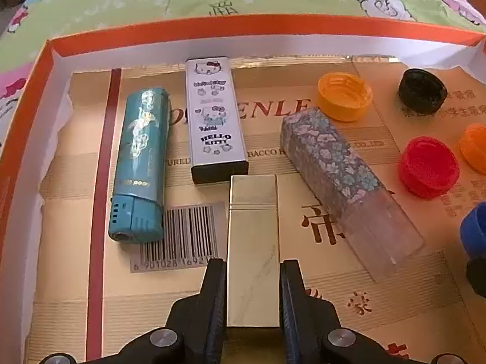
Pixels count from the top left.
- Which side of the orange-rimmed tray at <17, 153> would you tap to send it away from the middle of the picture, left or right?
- Right
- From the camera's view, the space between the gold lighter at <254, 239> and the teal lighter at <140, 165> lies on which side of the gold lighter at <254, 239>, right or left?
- Left
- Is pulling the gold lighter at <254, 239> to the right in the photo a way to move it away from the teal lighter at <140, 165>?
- Yes
